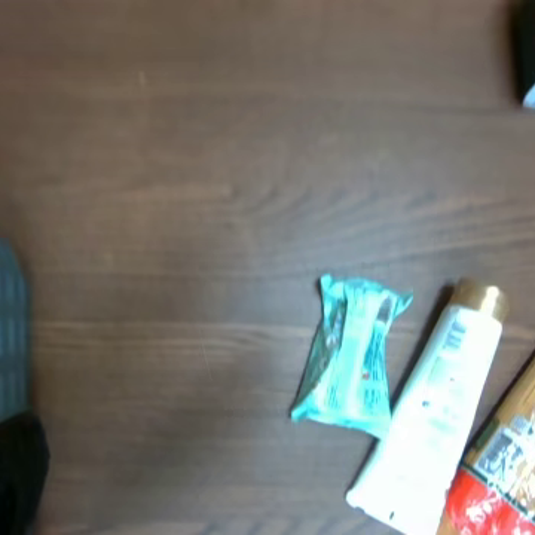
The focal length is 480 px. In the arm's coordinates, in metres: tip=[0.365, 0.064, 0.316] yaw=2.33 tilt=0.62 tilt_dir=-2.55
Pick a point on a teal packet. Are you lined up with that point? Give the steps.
Teal packet: at (342, 400)
Going straight down, the gripper lands at: (251, 364)
Offset right in the image ≈ 0.072 m
Offset up in the image ≈ -0.027 m
Image right, in the arm's axes = (cos(yaw), sin(yaw)) = (cos(2.33), sin(2.33)) = (-0.688, 0.725)
Image up, in the arm's axes = (-sin(yaw), cos(yaw)) = (-0.725, -0.688)
Move = offset right · image right + offset up · image up = 0.072 · (-0.688, 0.725) + (-0.027) · (-0.725, -0.688) = (-0.030, 0.071) m
Goal = tip + move = (0.365, 0.064) + (-0.030, 0.071) = (0.335, 0.135) m
Length of the move = √((-0.030)² + 0.071²) = 0.077 m
Lined up (within 0.02 m)? 0.077 ≥ 0.02, so no
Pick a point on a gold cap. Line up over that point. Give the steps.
Gold cap: at (477, 296)
Going straight down, the gripper lands at: (251, 364)
Offset right in the image ≈ 0.181 m
Offset up in the image ≈ 0.057 m
Image right, in the arm's axes = (cos(yaw), sin(yaw)) = (cos(2.33), sin(2.33)) = (-0.688, 0.725)
Image up, in the arm's axes = (-sin(yaw), cos(yaw)) = (-0.725, -0.688)
Move = offset right · image right + offset up · image up = 0.181 · (-0.688, 0.725) + 0.057 · (-0.725, -0.688) = (-0.166, 0.092) m
Goal = tip + move = (0.365, 0.064) + (-0.166, 0.092) = (0.199, 0.156) m
Length of the move = √((-0.166)² + 0.092²) = 0.190 m
Lined up before the move (within 0.02 m)? 0.190 ≥ 0.02, so no
